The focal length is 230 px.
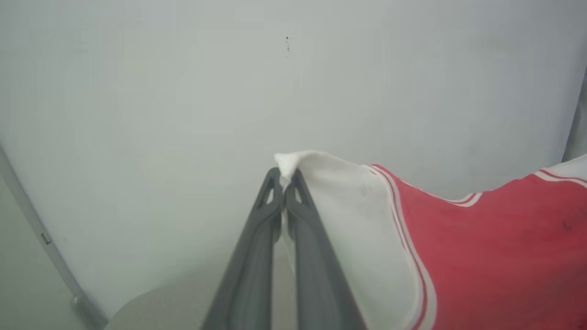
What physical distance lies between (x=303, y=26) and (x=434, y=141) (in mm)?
555

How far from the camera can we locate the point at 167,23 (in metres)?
0.519

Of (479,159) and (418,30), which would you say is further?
(479,159)

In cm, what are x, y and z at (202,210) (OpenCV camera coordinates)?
(-26.1, 15.4, 65.3)

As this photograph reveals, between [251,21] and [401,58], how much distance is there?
0.437 metres

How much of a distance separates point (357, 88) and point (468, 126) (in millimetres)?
441

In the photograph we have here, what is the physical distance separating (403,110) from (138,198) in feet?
2.670

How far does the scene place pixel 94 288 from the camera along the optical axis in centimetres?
66.2

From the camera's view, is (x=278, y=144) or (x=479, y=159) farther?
(x=479, y=159)

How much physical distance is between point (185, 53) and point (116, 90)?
192mm

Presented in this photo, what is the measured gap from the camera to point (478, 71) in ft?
2.304

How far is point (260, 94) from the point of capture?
0.599 meters

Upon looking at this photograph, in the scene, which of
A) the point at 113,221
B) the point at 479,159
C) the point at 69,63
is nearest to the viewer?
the point at 69,63

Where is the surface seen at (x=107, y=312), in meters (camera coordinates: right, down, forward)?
(-0.606, 0.510, 0.696)

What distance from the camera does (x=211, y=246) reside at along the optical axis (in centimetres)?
69.0

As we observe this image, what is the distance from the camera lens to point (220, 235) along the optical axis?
68.5 cm

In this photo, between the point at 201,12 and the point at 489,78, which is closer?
the point at 201,12

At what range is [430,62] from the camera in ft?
2.180

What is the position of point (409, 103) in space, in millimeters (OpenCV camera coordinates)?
(364, -167, 686)

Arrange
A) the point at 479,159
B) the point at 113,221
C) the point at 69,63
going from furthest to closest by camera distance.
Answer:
the point at 479,159, the point at 113,221, the point at 69,63

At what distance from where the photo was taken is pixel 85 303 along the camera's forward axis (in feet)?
2.179

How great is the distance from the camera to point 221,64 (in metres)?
0.563

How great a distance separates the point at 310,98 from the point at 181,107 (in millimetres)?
342
